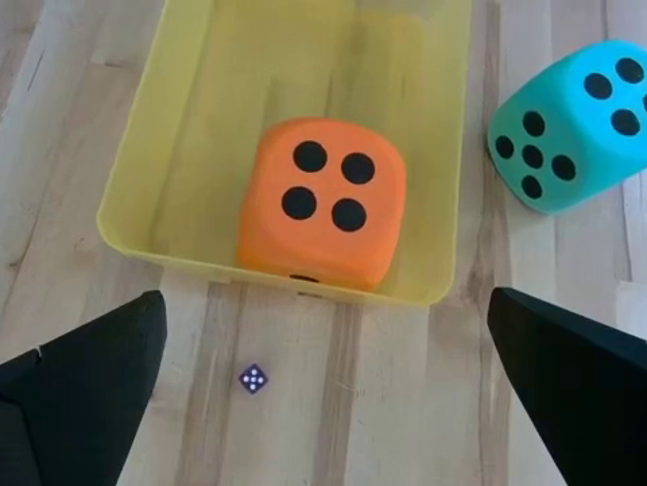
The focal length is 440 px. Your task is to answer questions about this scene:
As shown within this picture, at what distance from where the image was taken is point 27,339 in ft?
0.84

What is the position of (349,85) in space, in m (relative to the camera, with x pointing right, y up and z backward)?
(0.019, 0.118, -0.334)

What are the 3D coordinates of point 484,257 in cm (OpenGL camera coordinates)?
(11.2, -1.0, -31.4)

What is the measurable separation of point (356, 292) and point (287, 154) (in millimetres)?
78

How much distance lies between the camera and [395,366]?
285 mm

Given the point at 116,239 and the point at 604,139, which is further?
the point at 604,139

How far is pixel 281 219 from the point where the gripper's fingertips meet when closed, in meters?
0.11

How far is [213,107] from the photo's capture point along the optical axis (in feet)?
1.03

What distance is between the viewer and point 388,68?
0.34 metres

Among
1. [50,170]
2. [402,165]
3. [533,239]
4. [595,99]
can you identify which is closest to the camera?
[402,165]

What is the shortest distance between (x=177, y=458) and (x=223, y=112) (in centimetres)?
22.9

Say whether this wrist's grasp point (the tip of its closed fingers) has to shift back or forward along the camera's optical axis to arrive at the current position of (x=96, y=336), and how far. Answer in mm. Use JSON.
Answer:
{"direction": "back", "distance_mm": 32}

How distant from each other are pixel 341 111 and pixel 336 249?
15.1 centimetres

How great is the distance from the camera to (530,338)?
0.311ft

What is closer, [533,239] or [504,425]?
[504,425]

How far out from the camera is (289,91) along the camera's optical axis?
12.80 inches

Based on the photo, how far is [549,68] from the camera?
27.3 cm

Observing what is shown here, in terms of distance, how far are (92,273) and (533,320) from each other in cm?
26.1

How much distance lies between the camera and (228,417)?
0.26 m

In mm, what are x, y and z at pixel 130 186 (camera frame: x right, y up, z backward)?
(-109, 31, -241)

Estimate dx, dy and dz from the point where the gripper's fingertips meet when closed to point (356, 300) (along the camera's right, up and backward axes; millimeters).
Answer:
(16, -16, -157)

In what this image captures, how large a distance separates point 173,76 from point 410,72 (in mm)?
178

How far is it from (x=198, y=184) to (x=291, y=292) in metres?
0.10

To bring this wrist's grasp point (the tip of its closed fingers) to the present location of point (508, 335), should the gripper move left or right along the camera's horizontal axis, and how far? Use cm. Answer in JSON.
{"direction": "right", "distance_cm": 3.9}

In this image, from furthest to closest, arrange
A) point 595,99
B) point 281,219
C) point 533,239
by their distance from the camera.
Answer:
point 533,239 → point 595,99 → point 281,219

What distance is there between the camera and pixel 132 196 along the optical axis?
247mm

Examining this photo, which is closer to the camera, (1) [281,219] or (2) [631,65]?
(1) [281,219]
